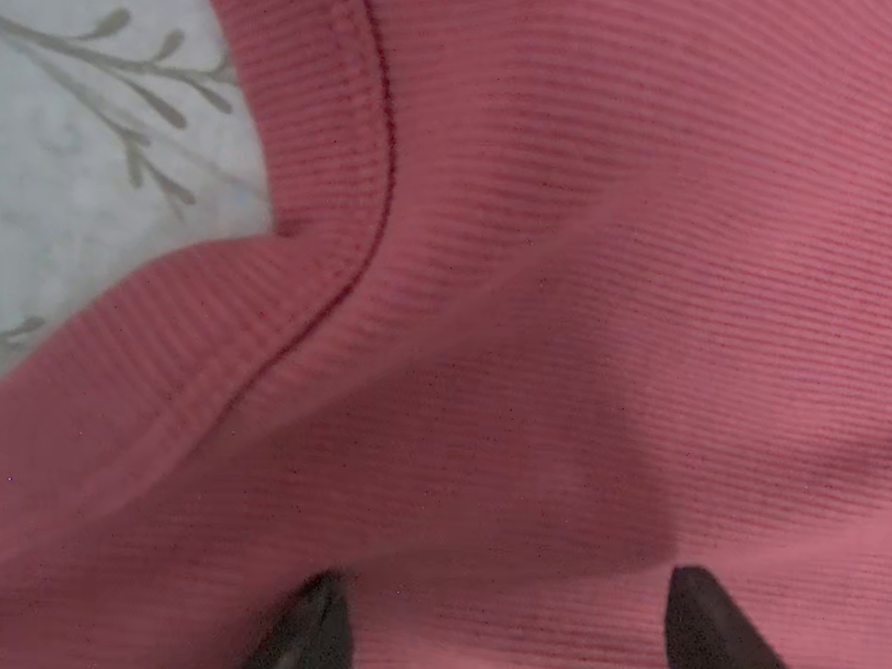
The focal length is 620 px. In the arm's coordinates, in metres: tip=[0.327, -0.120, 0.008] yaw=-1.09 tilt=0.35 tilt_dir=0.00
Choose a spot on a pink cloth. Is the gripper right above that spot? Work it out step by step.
Pink cloth: pixel (845, 83)
Going straight down, the gripper lands at: (510, 600)
Error right in the picture ≈ 0.047 m
Error up in the picture ≈ 0.073 m
Picture right, in the arm's axes = (cos(yaw), sin(yaw)) = (cos(-1.09), sin(-1.09)) = (0.462, -0.887)
Picture up, in the arm's axes = (-sin(yaw), cos(yaw)) = (0.887, 0.462)
Move = error right × picture right + error up × picture up = 0.047 × (0.462, -0.887) + 0.073 × (0.887, 0.462) = (0.086, -0.008) m
Target = tip + move = (0.327, -0.120) + (0.086, -0.008) = (0.413, -0.128) m
Distance to move = √(0.086² + (-0.008)²) = 0.086 m
Lined up (within 0.02 m)? 0.086 ≥ 0.02, so no
